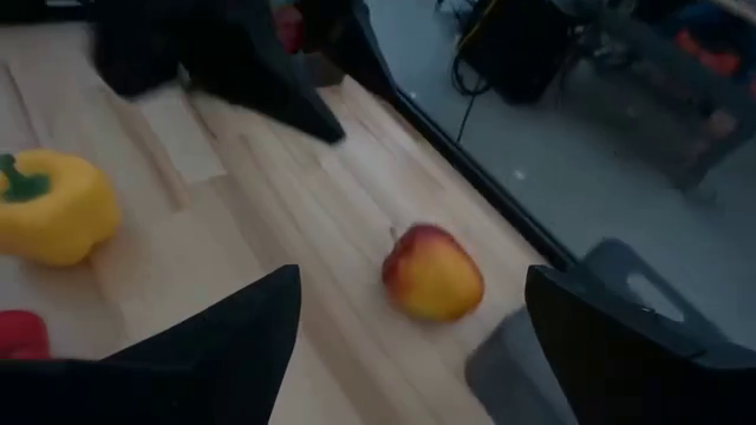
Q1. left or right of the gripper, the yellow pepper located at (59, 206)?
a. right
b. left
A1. b

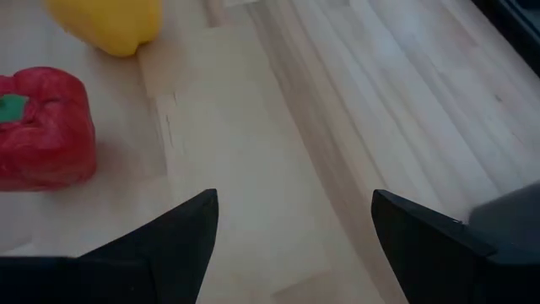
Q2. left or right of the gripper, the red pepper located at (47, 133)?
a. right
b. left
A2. b

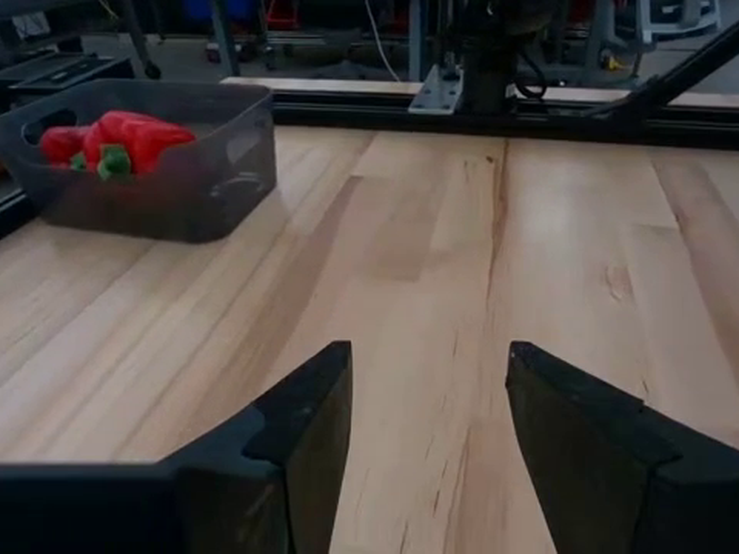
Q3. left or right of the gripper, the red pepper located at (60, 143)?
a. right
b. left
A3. b

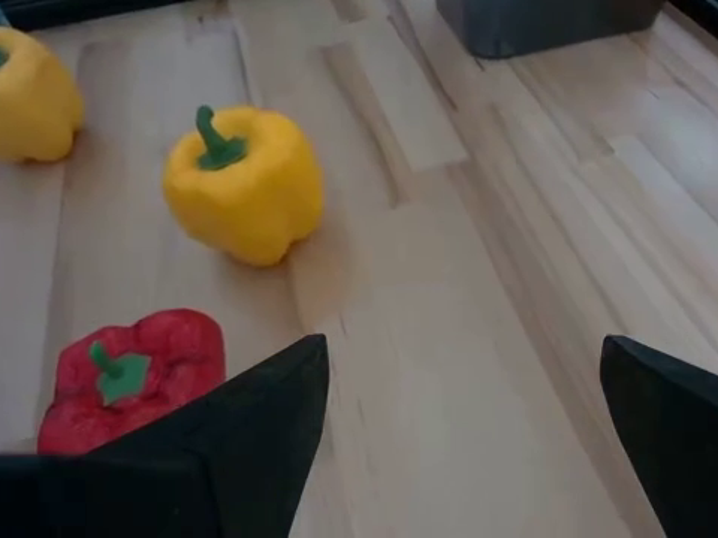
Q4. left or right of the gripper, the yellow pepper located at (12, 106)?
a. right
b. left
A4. b

